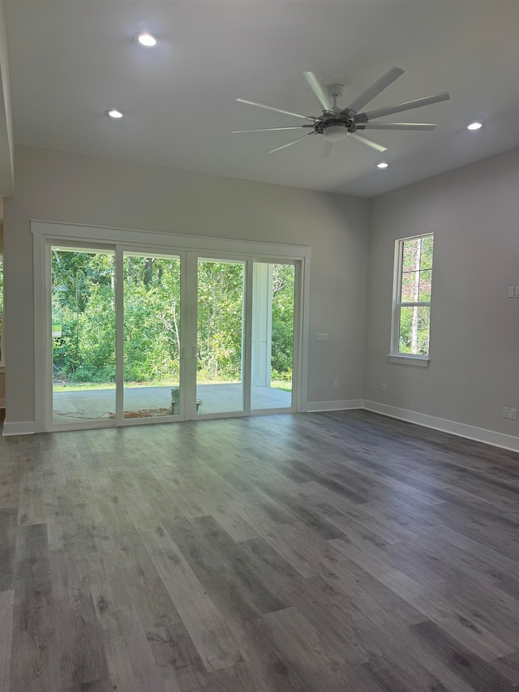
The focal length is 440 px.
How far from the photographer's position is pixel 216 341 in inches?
232

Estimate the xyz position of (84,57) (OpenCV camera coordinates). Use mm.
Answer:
(-1226, -2026, 3086)

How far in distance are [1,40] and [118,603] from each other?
3.09 meters

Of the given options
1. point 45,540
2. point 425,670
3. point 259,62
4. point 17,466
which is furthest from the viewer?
point 17,466

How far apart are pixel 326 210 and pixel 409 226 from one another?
1.22 m

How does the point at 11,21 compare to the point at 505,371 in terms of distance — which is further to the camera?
the point at 505,371

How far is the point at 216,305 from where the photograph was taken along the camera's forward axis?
19.3 feet

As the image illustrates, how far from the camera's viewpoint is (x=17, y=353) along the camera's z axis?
4895 mm

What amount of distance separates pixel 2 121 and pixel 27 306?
2.54 m

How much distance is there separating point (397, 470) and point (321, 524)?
138 cm

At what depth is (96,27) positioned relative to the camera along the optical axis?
2.76 meters

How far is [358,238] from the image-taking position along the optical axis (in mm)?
6738

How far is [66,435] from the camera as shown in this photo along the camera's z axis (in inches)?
195

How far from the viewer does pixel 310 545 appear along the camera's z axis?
102 inches

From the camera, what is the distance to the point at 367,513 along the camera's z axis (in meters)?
3.04

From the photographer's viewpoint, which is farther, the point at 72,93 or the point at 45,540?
the point at 72,93

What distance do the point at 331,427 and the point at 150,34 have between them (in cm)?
440

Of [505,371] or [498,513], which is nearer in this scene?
[498,513]

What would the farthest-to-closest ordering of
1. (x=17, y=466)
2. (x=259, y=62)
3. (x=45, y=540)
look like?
(x=17, y=466) > (x=259, y=62) > (x=45, y=540)

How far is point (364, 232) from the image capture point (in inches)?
267

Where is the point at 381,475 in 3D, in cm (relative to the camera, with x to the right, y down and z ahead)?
(106, 112, 381)

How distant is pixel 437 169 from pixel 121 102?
3.72 metres

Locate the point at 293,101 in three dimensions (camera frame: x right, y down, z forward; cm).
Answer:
(29, -203, 366)
